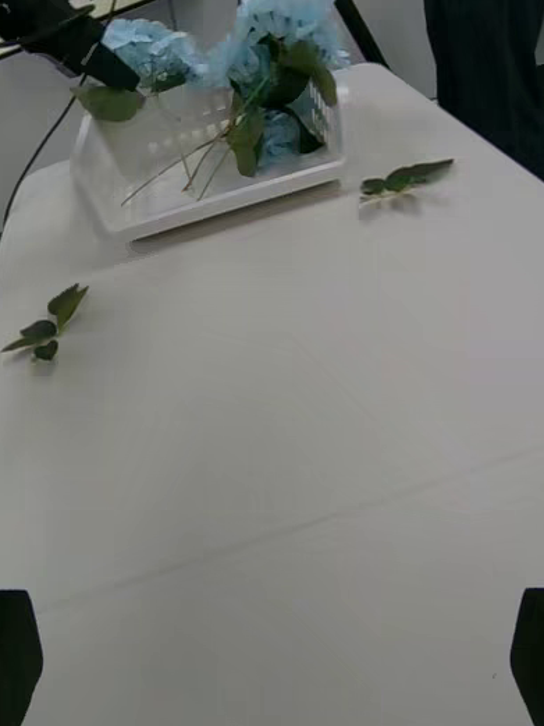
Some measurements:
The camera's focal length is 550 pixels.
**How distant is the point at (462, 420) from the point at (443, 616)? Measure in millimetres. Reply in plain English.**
Between the point at (443, 616) and the point at (462, 420), the distance is 152 mm.

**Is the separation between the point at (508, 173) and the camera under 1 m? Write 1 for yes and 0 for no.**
1

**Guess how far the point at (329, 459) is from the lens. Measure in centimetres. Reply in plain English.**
The point at (329, 459) lies at roughly 44.4 cm from the camera.

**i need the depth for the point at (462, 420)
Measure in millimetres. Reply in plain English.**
The distance from the camera to the point at (462, 420) is 440 mm.

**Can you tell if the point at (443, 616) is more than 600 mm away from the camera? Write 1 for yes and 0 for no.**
0

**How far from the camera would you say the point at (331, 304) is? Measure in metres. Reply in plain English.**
In this image, the depth of the point at (331, 304) is roughly 0.569 m.

